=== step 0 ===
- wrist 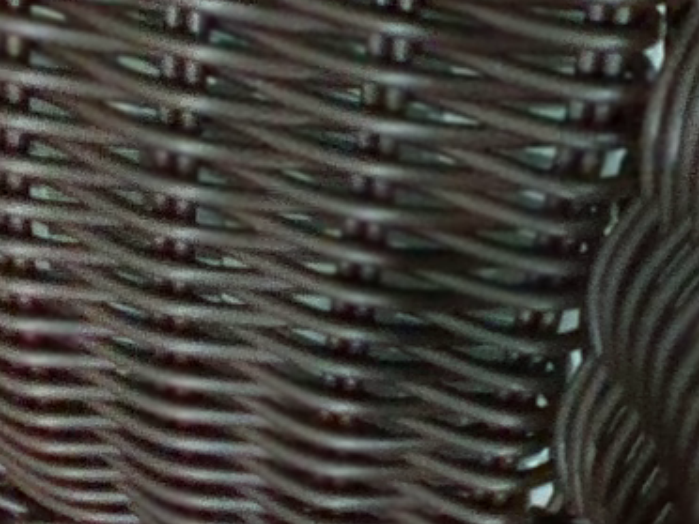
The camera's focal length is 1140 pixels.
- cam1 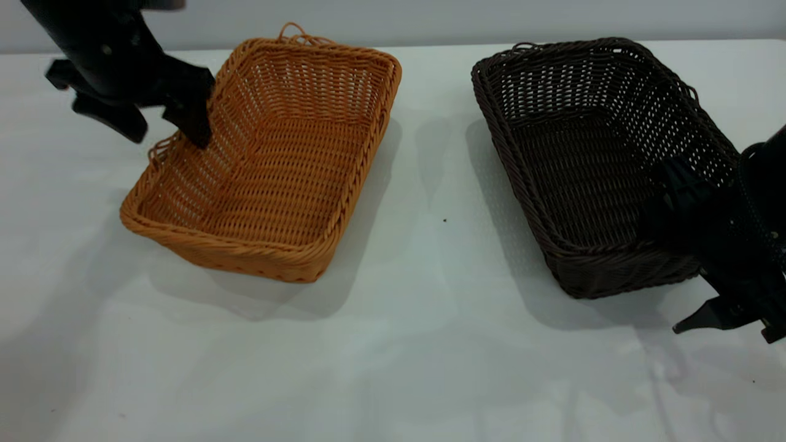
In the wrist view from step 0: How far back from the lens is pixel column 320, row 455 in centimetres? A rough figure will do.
approximately 17 centimeters
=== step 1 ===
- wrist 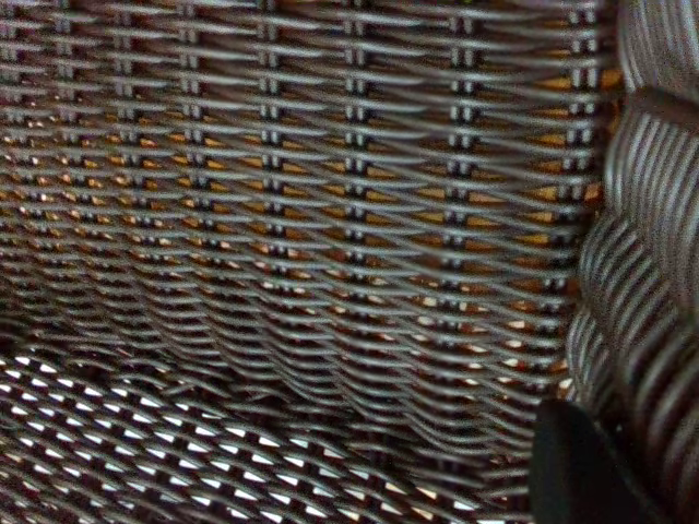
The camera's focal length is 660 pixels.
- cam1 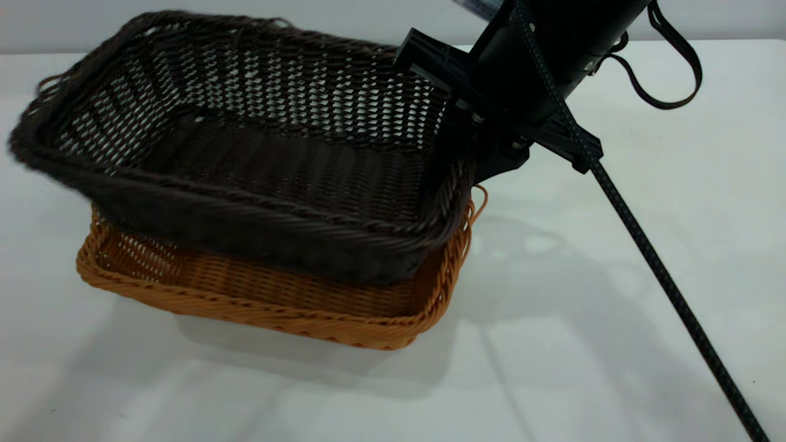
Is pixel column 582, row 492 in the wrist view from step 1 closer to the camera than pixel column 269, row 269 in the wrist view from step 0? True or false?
true
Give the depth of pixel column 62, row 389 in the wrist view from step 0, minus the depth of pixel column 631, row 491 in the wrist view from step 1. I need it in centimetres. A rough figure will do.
8 centimeters
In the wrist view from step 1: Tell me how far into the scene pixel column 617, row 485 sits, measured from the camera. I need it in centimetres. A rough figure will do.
approximately 9 centimeters
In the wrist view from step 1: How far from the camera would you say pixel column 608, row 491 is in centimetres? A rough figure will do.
approximately 9 centimeters
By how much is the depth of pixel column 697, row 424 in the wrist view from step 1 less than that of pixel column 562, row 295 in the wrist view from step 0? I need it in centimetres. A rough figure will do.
5 centimeters
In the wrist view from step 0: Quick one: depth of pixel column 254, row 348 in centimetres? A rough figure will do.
approximately 17 centimeters
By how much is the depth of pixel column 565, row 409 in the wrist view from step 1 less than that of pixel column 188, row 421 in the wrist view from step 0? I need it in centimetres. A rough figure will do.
6 centimeters
